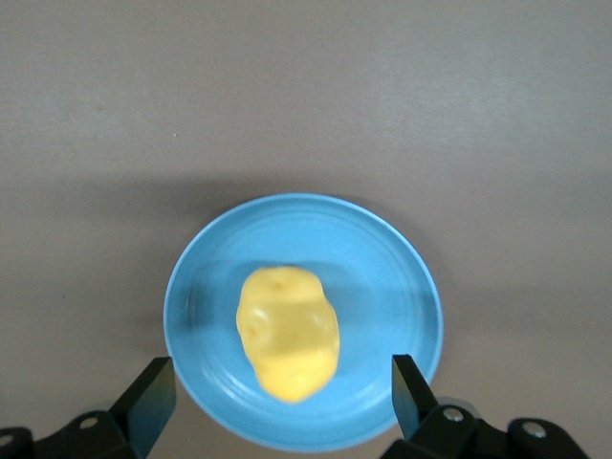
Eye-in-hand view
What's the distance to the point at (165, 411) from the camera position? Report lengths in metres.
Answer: 0.140
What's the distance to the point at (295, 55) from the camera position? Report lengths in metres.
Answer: 0.245
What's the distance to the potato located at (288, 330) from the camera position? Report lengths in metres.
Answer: 0.224
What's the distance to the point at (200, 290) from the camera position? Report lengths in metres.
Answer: 0.273
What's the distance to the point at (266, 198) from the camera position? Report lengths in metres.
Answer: 0.244
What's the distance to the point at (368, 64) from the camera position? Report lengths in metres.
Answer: 0.243
